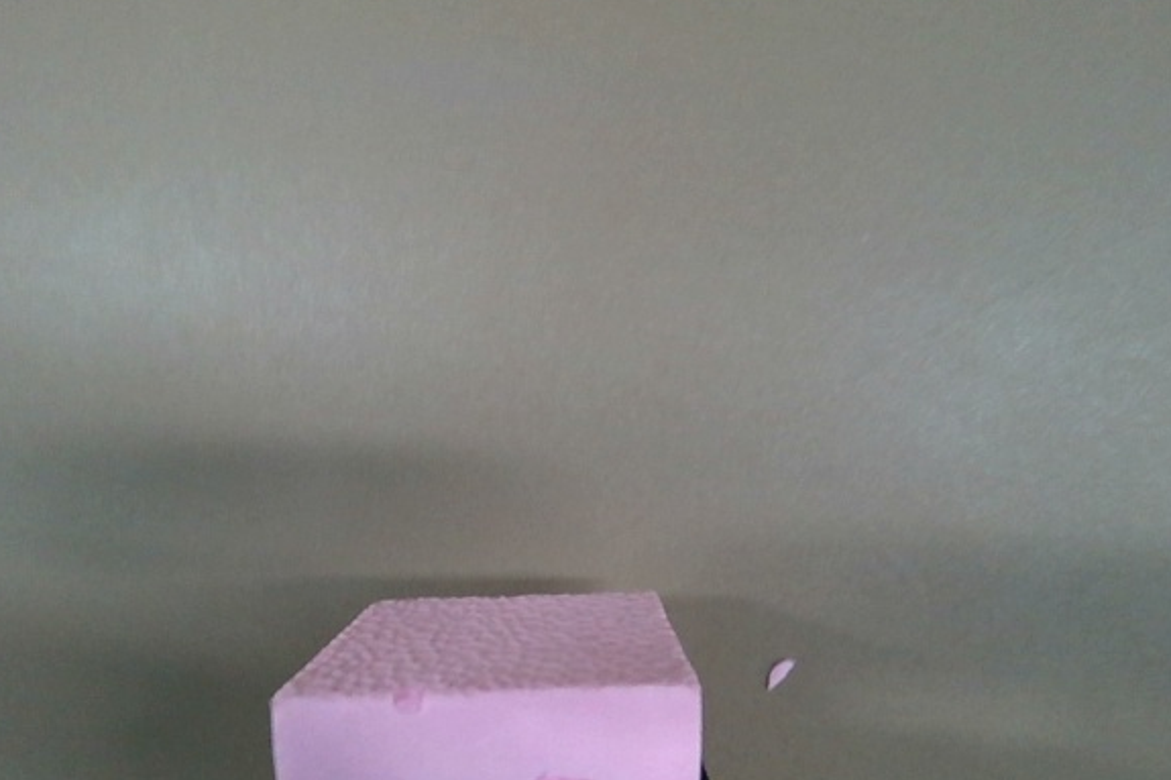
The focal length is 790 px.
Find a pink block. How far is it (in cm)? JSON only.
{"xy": [504, 738], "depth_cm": 10.6}
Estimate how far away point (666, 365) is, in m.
0.197
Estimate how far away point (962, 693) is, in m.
0.192
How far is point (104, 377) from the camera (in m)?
0.214
